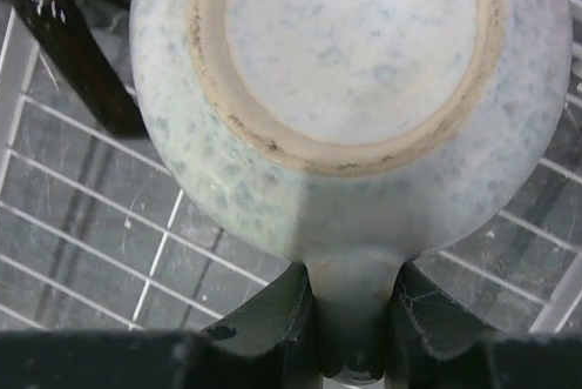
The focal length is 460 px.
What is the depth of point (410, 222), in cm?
8.5
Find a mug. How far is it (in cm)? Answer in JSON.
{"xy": [352, 75], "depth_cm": 7.5}
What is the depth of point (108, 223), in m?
0.26
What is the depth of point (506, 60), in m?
0.08
